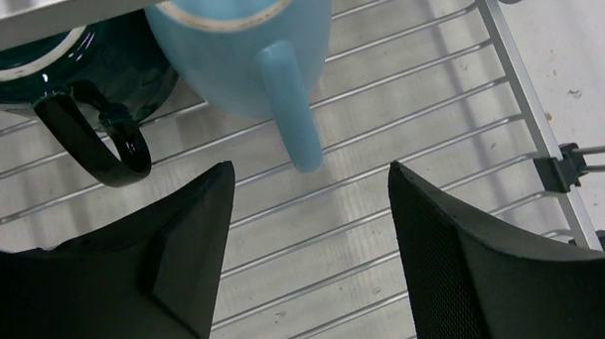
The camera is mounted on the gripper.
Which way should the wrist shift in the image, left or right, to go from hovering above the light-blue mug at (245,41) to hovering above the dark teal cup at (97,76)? left
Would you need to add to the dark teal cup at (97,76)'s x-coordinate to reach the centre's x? yes
